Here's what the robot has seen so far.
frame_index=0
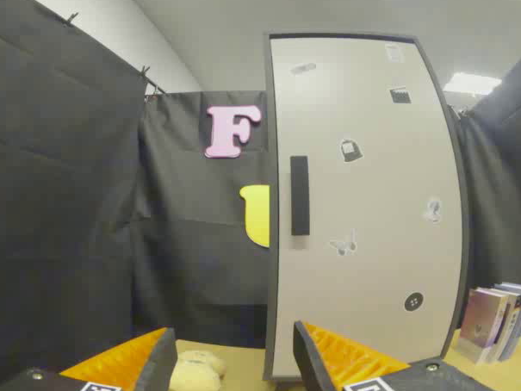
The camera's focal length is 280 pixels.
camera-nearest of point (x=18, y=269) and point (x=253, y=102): point (x=18, y=269)
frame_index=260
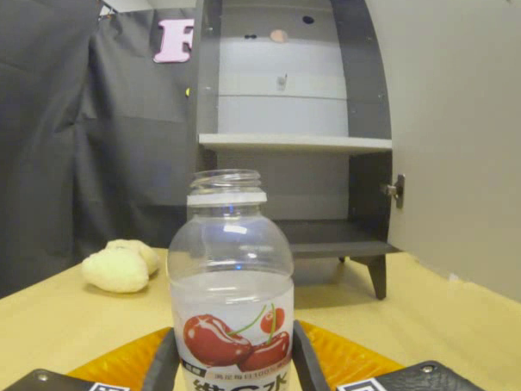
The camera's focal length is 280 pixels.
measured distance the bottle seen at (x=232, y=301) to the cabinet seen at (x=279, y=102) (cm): 69.5
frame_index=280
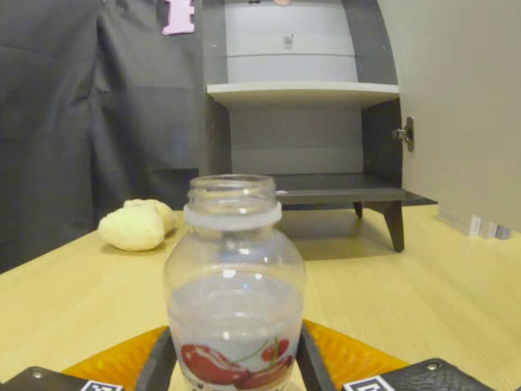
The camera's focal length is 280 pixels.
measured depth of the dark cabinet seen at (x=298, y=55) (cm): 66.7
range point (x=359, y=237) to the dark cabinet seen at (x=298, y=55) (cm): 56.4
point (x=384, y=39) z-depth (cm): 44.2
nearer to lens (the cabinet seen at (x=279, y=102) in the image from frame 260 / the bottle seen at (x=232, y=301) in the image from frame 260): bottle
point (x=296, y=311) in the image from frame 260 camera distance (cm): 49.2
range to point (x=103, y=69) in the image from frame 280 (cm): 91.8
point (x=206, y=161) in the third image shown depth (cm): 47.2
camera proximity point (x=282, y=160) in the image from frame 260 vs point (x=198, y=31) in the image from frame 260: point (x=198, y=31) in the image from frame 260
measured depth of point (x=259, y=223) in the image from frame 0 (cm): 55.5
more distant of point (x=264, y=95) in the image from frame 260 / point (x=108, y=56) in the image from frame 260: point (x=108, y=56) in the image from frame 260
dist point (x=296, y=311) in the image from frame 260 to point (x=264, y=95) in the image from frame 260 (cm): 60.5
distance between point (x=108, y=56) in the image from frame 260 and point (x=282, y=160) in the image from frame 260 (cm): 97.2
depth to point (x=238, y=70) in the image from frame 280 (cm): 67.6
